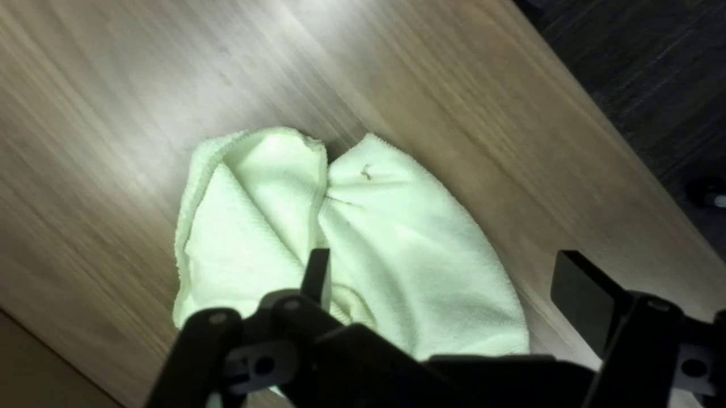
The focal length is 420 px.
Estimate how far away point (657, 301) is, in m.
0.117
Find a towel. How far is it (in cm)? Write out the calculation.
Pixel: (273, 205)
Endpoints: (178, 217), (499, 260)
Apparent size = √((499 − 178)² + (260 − 217)²) = 324 px
True size ≈ 20.3 cm
Depth = focal length × true size ÷ apparent size = 420 × 20.3 ÷ 324 = 26.3 cm
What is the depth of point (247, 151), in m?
0.266
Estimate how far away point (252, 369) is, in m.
0.112
